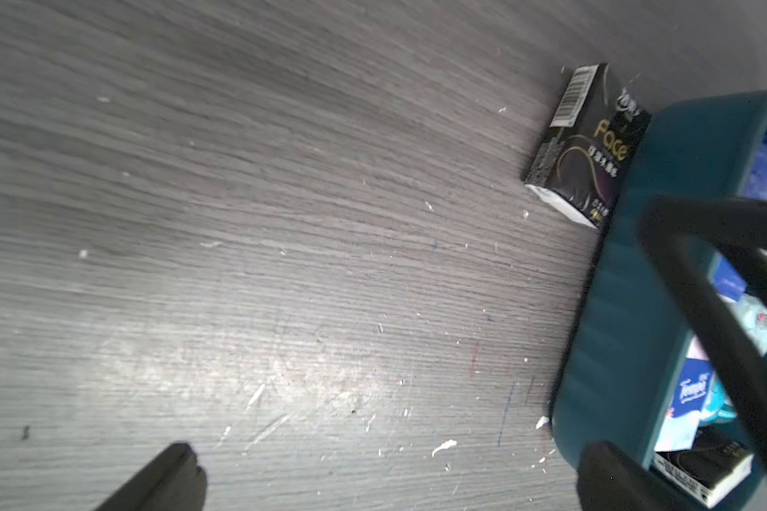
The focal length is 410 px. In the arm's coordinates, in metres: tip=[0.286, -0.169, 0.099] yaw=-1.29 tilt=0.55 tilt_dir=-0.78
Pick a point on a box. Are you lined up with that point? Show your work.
Box: at (600, 123)
Spot straight below the gripper: (283, 325)
Gap right in the picture ~ 0.150 m
Gap up in the picture ~ 0.075 m
Picture right, in the arm's axes = (cos(yaw), sin(yaw)) = (cos(-1.29), sin(-1.29)) = (0.277, -0.961)
Picture up, in the arm's axes = (-sin(yaw), cos(yaw)) = (0.961, 0.277)
Move = gap right * picture right + gap up * picture up = 0.150 * (0.277, -0.961) + 0.075 * (0.961, 0.277) = (0.114, -0.123) m
Goal = tip + move = (0.286, -0.169) + (0.114, -0.123) = (0.400, -0.292) m
Distance to move = sqrt(0.114**2 + (-0.123)**2) = 0.168 m
Lined up (within 0.02 m)? 0.168 >= 0.02, so no
